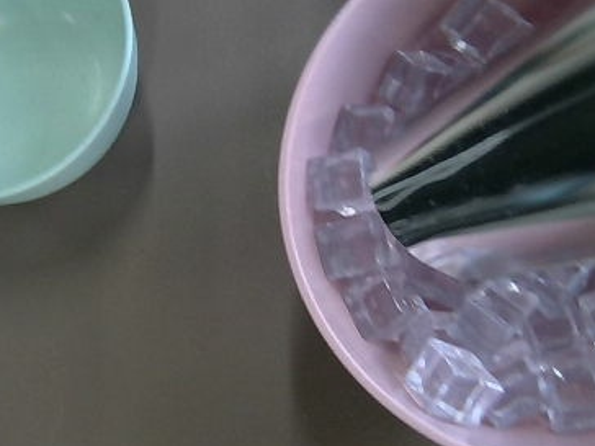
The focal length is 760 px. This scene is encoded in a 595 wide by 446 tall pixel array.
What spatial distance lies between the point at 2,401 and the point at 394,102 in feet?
0.731

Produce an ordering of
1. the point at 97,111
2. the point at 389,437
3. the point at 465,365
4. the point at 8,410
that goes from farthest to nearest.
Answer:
1. the point at 97,111
2. the point at 8,410
3. the point at 389,437
4. the point at 465,365

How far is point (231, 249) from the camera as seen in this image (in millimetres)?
347

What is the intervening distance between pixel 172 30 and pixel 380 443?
0.721 ft

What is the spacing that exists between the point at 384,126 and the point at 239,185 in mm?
90

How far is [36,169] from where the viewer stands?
1.180ft

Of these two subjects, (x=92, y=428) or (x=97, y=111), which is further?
(x=97, y=111)

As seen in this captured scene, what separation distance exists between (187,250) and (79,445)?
4.01 inches

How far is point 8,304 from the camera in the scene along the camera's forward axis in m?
0.353

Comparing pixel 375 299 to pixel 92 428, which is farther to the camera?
pixel 92 428

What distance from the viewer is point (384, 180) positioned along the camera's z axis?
0.921 ft

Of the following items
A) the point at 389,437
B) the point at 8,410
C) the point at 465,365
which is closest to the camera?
the point at 465,365

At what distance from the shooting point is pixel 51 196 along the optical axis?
0.363 metres

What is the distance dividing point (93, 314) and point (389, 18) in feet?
0.608

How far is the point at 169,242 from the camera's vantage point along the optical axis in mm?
351

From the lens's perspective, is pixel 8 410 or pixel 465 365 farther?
pixel 8 410

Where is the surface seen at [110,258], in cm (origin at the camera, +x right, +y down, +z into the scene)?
(-8.8, 1.7, 35.2)

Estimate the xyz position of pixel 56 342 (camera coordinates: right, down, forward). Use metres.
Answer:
(-0.113, 0.056, 0.346)

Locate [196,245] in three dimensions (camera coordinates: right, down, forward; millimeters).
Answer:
(-47, 11, 349)

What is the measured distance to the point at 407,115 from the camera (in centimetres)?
29.0

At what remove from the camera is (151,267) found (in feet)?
1.145

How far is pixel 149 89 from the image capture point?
371mm

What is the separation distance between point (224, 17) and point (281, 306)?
0.476ft
